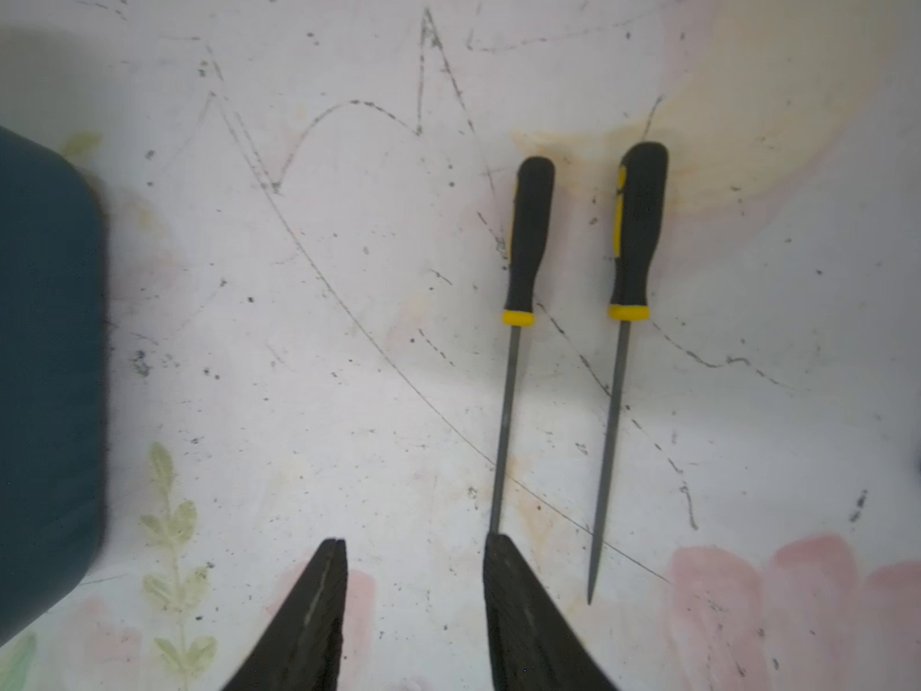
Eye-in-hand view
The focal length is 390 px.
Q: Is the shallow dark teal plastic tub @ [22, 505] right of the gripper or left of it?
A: left
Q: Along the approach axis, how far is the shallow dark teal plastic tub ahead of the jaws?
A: 5.2 centimeters
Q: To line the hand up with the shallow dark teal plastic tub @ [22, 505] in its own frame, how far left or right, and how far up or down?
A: 16.4 centimeters left, 4.3 centimeters down
